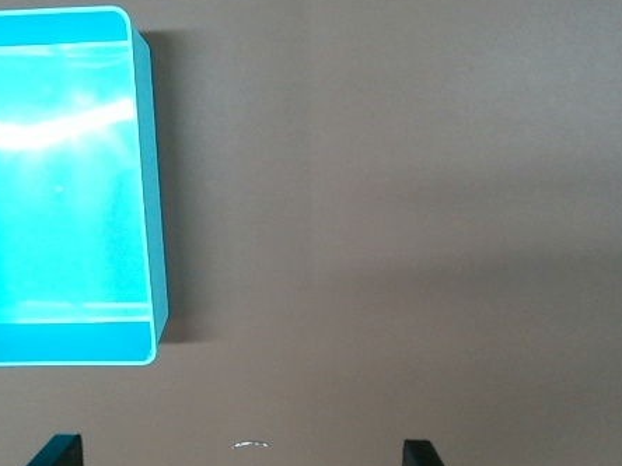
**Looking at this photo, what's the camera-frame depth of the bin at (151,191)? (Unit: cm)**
Roughly 53.3 centimetres from the viewpoint.

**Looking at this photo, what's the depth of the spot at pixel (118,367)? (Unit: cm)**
Roughly 61.2 centimetres from the viewpoint.

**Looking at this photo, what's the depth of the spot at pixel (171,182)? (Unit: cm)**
Roughly 57.9 centimetres from the viewpoint.

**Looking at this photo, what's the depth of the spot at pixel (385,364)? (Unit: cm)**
Roughly 62.4 centimetres from the viewpoint.

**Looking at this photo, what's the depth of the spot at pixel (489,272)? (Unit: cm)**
Roughly 61.1 centimetres from the viewpoint.

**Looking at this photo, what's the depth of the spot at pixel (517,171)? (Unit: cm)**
Roughly 59.3 centimetres from the viewpoint.

